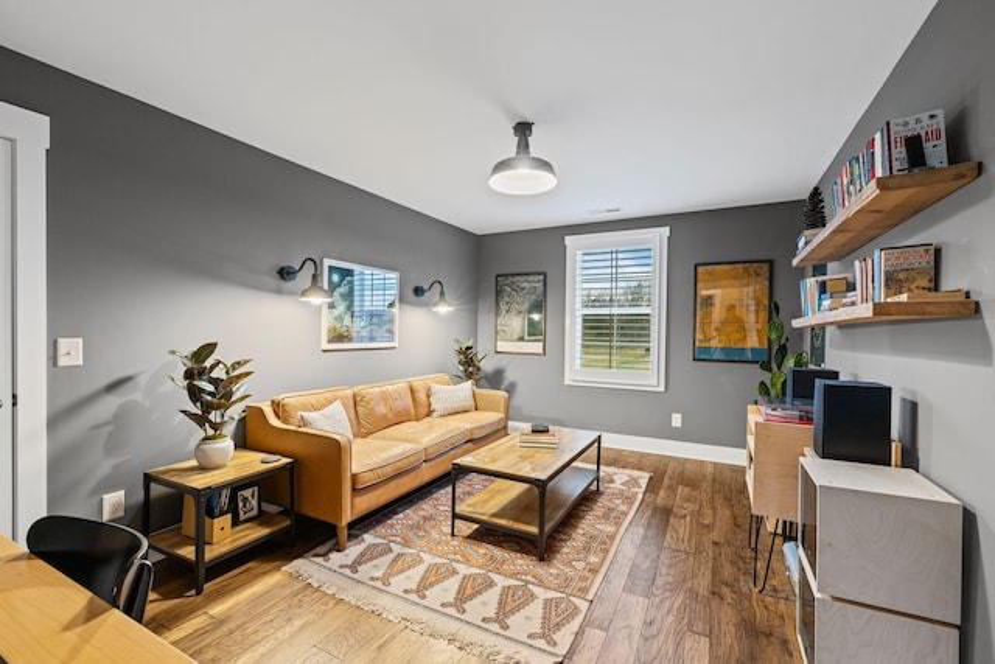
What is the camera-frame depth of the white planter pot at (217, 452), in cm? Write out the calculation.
Opposite edges: (194, 452), (234, 452)
True size across the view ≈ 21.5 cm
Size in pixels = 234 − 194 = 40 px
Focal length ≈ 450 px
Distance = focal length × true size ÷ size in pixels = 450 × 21.5 ÷ 40 = 241.9 cm
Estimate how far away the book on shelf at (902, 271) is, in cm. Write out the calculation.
Opposite edges: (874, 271), (937, 271)
True size across the view ≈ 22.9 cm
Size in pixels = 937 − 874 = 63 px
Distance = focal length × true size ÷ size in pixels = 450 × 22.9 ÷ 63 = 163.6 cm
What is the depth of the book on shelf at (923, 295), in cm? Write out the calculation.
Opposite edges: (886, 299), (968, 294)
True size across the view ≈ 26.0 cm
Size in pixels = √((968 − 886)² + (299 − 294)²) = 82 px
Distance = focal length × true size ÷ size in pixels = 450 × 26.0 ÷ 82 = 142.7 cm
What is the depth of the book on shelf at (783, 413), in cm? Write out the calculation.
Opposite edges: (761, 411), (813, 415)
True size across the view ≈ 26.9 cm
Size in pixels = √((813 − 761)² + (415 − 411)²) = 52 px
Distance = focal length × true size ÷ size in pixels = 450 × 26.9 ÷ 52 = 232.8 cm
